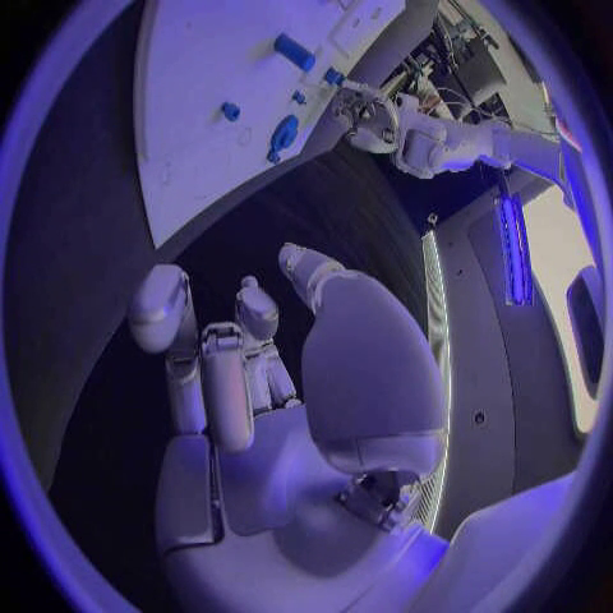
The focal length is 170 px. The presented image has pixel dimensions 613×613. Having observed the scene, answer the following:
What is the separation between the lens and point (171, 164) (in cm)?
12.1

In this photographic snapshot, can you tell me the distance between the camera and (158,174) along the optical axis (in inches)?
4.51

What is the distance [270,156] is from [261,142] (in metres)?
0.05

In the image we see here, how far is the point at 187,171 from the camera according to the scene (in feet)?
0.48

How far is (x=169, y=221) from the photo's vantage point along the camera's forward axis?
17.1 cm

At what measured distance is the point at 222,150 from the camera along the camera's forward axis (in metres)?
0.17

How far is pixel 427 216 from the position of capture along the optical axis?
2093mm

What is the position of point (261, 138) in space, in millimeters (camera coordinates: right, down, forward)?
(-62, -210, 218)

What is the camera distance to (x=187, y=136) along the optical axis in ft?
0.37

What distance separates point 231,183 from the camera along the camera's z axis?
9.70 inches

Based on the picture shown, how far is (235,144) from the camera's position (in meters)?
0.18

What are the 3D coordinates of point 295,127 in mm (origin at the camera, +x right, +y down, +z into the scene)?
(-9, -256, 246)

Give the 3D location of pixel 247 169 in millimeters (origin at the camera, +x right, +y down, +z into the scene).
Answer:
(-92, -190, 256)
